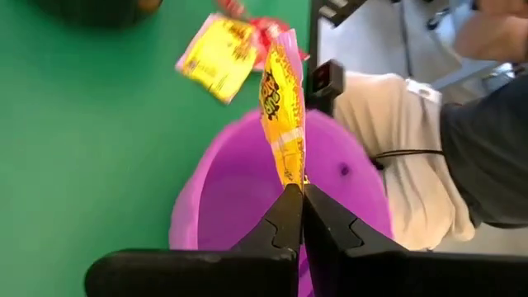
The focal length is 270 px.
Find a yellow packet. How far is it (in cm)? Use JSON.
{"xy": [217, 60], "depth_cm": 32.0}
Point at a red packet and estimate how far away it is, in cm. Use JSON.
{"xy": [270, 25], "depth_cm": 37.2}
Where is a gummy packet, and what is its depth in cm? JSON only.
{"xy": [281, 97], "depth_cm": 10.6}
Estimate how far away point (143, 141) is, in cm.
26.8
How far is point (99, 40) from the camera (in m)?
0.270
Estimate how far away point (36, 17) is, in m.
0.247
